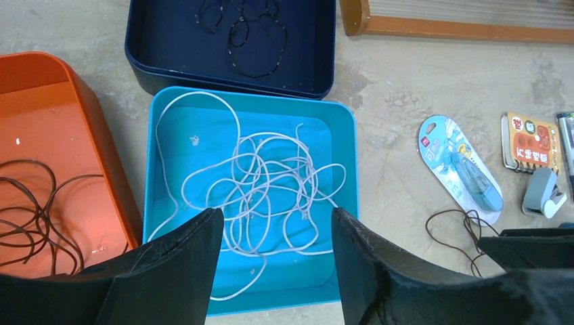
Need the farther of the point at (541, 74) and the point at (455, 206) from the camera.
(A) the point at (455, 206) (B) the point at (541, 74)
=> (B) the point at (541, 74)
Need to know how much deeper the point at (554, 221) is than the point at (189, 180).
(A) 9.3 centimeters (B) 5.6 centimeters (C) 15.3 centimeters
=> (C) 15.3 centimeters
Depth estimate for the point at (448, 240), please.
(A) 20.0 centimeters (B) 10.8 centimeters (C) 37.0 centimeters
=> (C) 37.0 centimeters
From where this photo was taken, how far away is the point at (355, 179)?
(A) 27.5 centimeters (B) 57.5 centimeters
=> (A) 27.5 centimeters
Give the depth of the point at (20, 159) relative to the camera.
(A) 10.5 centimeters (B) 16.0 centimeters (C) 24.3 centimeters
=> (C) 24.3 centimeters
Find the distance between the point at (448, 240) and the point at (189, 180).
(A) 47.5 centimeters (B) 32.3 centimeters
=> (B) 32.3 centimeters
